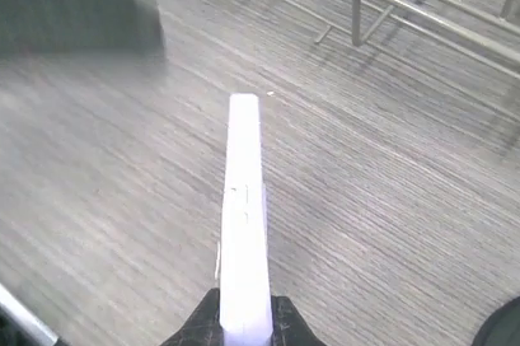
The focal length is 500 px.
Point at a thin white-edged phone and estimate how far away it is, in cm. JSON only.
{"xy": [244, 224], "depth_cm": 14.1}
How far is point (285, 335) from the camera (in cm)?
10.8
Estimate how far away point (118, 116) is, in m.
0.362
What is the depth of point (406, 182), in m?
0.312
